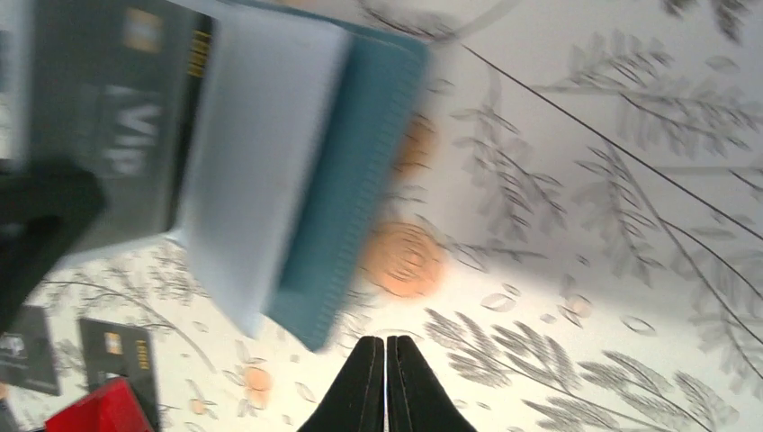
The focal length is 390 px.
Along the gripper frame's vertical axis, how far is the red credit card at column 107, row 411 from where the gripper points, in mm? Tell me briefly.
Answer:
It's 109 mm down in the gripper's frame.
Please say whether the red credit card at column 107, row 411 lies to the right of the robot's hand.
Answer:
no
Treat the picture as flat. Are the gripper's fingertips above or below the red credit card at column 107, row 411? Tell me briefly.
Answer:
The gripper's fingertips appear above the red credit card at column 107, row 411 in the picture.
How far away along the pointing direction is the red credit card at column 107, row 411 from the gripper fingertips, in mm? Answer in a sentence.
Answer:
In the gripper's forward direction, the gap from the tips to the red credit card at column 107, row 411 measures 65 mm.
